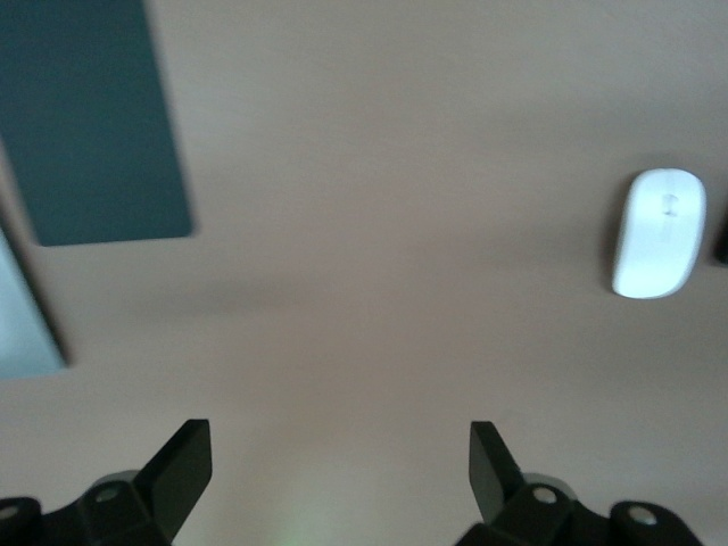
The mat near 97,126 and the spot at pixel 551,527 sit about 43 centimeters from each other.
From the look of it, the mat near 97,126 is 37 centimeters from the camera.
The depth at the mouse near 659,233 is 35 centimeters.
The direct distance between the mouse near 659,233 and the spot at pixel 497,322 works out to 15 centimeters.
The spot at pixel 304,511 sits 52 centimeters from the camera.
